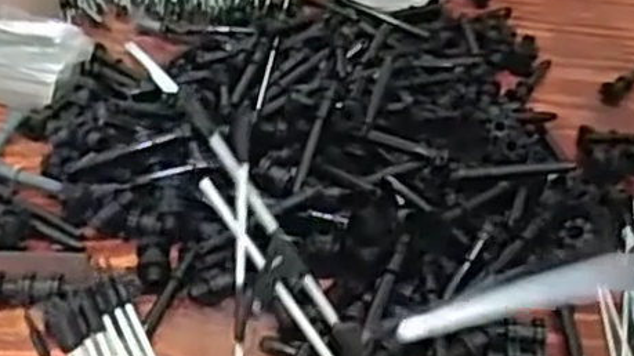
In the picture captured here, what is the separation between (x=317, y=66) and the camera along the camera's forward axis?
789 millimetres

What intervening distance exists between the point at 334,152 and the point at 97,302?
1.230 feet

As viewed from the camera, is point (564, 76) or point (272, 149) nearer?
point (272, 149)

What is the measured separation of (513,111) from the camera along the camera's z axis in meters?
0.815

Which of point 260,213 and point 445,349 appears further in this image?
point 445,349

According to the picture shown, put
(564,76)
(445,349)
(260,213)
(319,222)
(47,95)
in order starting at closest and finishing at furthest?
(260,213)
(445,349)
(319,222)
(47,95)
(564,76)

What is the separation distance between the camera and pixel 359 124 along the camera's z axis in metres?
0.685

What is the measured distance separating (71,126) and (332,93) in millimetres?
214

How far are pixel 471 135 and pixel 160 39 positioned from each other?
0.342 meters

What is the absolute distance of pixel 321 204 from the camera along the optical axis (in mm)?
653

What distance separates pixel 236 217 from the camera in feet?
1.081

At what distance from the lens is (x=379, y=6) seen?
0.943 m

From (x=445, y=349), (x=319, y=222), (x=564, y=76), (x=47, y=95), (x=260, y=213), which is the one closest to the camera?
(x=260, y=213)

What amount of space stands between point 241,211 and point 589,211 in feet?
1.354

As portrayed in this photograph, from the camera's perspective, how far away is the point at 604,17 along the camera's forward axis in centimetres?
101.6

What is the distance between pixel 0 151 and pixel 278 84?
0.234 m

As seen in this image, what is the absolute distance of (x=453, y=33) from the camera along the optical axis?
0.913 meters

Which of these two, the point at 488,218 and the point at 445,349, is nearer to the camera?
the point at 445,349

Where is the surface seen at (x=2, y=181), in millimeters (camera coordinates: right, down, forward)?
(-241, 3, 697)

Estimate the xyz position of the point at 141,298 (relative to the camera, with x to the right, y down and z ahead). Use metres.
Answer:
(-0.119, 0.082, 0.619)

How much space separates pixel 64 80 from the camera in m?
0.783

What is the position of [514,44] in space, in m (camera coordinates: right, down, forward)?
(0.193, -0.130, 0.894)

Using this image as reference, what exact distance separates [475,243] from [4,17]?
0.445m
